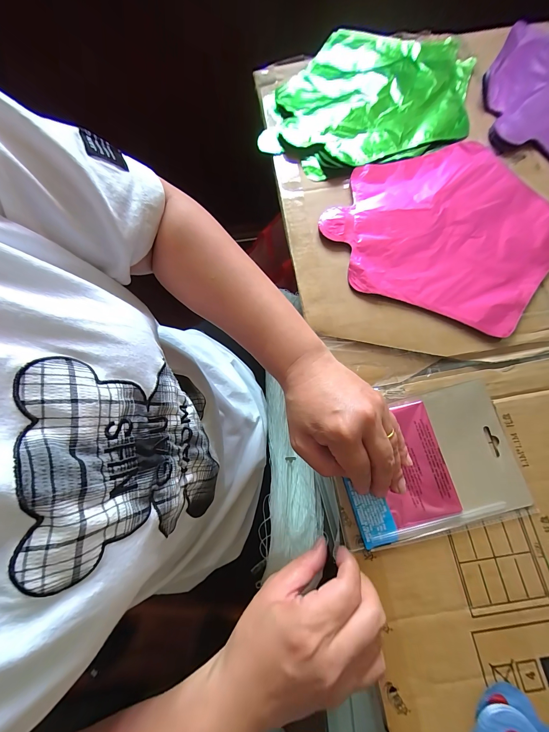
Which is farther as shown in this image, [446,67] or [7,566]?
[446,67]

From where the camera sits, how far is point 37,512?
0.13 metres

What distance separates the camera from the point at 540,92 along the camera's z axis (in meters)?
0.39

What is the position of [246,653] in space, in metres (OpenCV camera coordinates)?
(-0.019, 0.191, 0.188)

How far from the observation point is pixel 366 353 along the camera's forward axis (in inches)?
11.44

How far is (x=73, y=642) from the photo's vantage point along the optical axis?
0.14m

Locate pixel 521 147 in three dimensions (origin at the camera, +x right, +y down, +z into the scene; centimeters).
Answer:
(31.0, -27.4, 35.4)

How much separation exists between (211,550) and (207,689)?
0.507 ft

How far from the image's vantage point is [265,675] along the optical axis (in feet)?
0.58

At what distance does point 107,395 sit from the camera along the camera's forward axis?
0.17 meters

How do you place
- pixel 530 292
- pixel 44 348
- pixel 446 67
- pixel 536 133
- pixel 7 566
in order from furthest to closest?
1. pixel 446 67
2. pixel 536 133
3. pixel 530 292
4. pixel 44 348
5. pixel 7 566

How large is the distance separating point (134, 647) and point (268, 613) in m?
0.50

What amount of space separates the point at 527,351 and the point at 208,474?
1.099 feet

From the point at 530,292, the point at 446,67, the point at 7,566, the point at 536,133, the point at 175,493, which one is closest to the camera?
the point at 7,566

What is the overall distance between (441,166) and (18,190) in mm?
423

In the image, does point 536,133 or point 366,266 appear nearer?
point 366,266

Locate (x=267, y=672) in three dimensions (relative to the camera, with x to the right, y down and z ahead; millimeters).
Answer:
(-4, 193, 178)

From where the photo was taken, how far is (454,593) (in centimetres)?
23.3

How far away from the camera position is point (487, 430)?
0.860ft

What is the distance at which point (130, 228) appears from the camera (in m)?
0.21

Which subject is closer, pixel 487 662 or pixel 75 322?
pixel 75 322

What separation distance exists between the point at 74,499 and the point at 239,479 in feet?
0.81

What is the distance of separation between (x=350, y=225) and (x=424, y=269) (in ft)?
0.32
